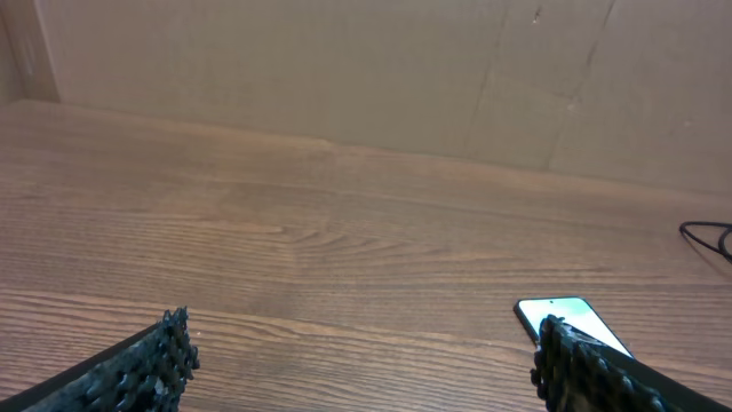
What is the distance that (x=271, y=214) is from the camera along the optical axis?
42.4cm

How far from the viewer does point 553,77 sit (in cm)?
56.4

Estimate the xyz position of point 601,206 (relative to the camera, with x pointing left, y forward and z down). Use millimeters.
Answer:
(-351, 553, 0)

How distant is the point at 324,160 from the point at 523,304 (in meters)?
0.336

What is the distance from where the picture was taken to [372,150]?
61.1 centimetres

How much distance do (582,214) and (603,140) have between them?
0.564 ft

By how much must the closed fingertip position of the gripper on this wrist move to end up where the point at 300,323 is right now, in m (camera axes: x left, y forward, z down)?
(0.054, 0.209, 0.062)

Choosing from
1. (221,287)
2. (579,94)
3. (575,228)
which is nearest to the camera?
(221,287)

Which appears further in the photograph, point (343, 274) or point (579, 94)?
point (579, 94)

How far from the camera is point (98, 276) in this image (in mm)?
315

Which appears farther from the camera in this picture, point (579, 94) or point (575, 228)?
point (579, 94)

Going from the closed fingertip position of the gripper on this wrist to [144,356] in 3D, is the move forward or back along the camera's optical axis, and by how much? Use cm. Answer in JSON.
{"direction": "back", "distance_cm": 1.8}

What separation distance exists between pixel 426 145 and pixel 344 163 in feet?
0.501

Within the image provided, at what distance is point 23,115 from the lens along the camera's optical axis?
0.547 m

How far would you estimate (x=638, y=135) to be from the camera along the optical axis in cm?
60.2

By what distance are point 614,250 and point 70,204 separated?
0.627m

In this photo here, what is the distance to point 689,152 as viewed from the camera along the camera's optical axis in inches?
24.09

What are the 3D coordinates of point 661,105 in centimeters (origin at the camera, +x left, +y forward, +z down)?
(-46.4, 57.9, -15.9)

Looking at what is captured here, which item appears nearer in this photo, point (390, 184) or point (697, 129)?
point (390, 184)

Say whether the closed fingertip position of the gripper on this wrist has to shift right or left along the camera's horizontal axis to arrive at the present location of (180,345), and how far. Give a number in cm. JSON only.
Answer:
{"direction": "left", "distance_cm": 4.6}

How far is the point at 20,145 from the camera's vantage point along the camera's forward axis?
47.4 cm

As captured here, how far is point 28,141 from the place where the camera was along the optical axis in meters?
0.485

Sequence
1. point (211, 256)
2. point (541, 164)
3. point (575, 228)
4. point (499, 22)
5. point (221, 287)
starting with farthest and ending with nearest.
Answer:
point (541, 164), point (499, 22), point (575, 228), point (211, 256), point (221, 287)

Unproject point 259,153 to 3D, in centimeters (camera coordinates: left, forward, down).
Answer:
(15.8, 54.4, -7.7)

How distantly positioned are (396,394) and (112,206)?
350mm

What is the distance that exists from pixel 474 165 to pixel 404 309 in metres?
0.358

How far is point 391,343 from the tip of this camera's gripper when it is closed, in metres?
0.218
